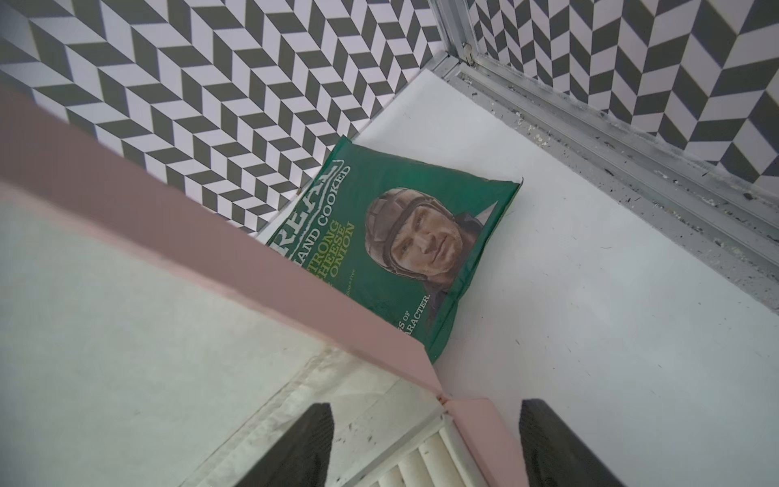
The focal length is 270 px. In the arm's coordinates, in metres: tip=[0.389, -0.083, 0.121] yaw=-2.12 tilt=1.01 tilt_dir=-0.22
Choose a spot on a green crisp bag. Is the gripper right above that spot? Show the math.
Green crisp bag: at (401, 236)
Going straight down, the gripper lands at: (488, 407)
Error right in the picture ≈ -0.057 m
Error up in the picture ≈ 0.126 m
Picture right, in the arm's axes = (cos(yaw), sin(yaw)) = (cos(-2.12), sin(-2.12)) = (-0.522, -0.853)
Picture up, in the arm's axes = (-sin(yaw), cos(yaw)) = (0.853, -0.522)
Move = error right × picture right + error up × picture up = -0.057 × (-0.522, -0.853) + 0.126 × (0.853, -0.522) = (0.137, -0.017) m
Target = tip + move = (0.389, -0.083) + (0.137, -0.017) = (0.526, -0.100) m
Distance to move = √(0.137² + (-0.017)²) = 0.138 m
Lined up (within 0.02 m)? 0.138 ≥ 0.02, so no
